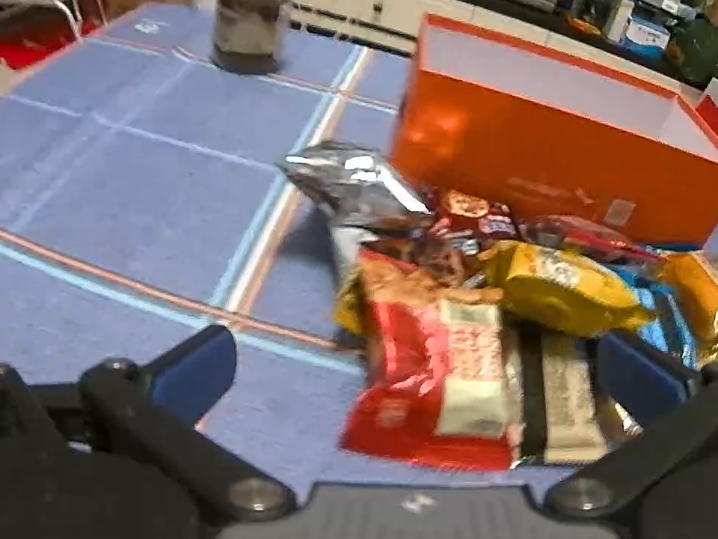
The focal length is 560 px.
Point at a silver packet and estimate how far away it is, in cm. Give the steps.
Position in the image: (357, 178)
Opposite edges: (314, 144), (396, 234)
Size in pixels = sqrt((396 - 314)^2 + (234 - 144)^2) = 122 px
True size: about 7.2 cm
Distance = focal length * true size / size in pixels = 560 * 7.2 / 122 = 33.0 cm
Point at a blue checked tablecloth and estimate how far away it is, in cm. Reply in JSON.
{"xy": [54, 178], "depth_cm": 33.4}
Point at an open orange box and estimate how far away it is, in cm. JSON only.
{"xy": [555, 141], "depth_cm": 40.0}
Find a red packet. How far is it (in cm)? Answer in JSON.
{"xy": [443, 373], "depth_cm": 24.7}
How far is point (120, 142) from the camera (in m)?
0.392
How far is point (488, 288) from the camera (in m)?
0.302
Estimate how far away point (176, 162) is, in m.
0.392
